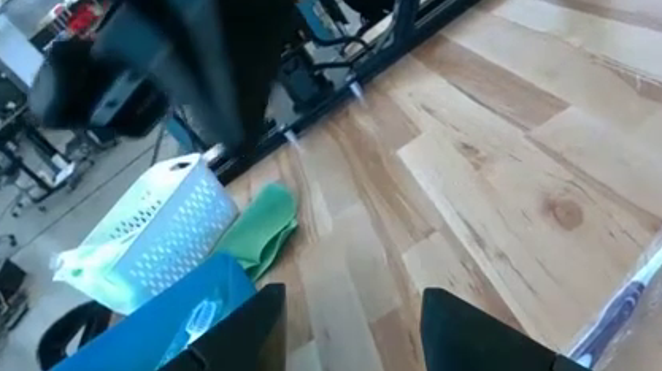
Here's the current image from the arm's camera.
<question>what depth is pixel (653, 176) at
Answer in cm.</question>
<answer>32.3 centimeters</answer>
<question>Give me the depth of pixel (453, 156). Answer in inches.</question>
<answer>18.2 inches</answer>
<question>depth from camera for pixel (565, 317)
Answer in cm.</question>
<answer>28.4 centimeters</answer>
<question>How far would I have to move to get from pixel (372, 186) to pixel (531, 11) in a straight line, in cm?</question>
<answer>27.1 centimeters</answer>
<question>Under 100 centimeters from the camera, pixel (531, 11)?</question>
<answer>yes</answer>
